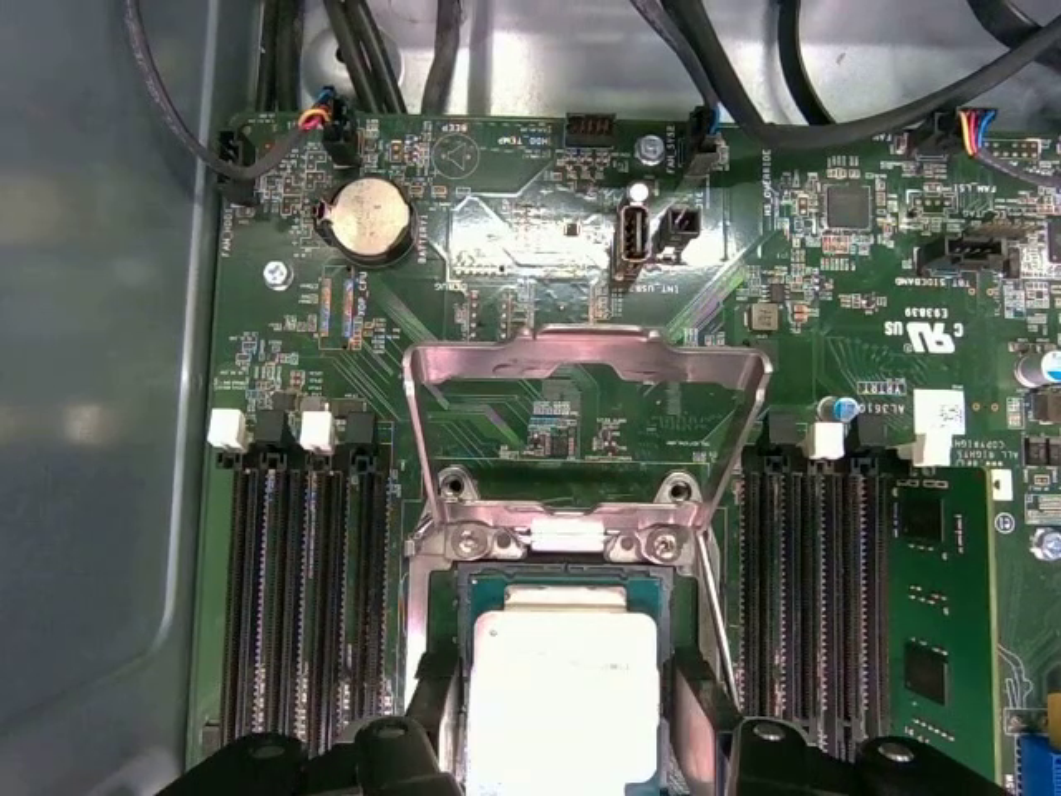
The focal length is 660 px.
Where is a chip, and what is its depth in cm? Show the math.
Position in the image: (849, 203)
Edge pixels: (826, 208), (871, 208)
Size in pixels = 871 − 826 = 45 px
Real size ≈ 1.2 cm
Depth = focal length × real size ÷ size in pixels = 660 × 1.2 ÷ 45 = 17.6 cm
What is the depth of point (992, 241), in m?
0.16
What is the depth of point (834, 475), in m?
0.16
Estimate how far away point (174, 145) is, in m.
0.15
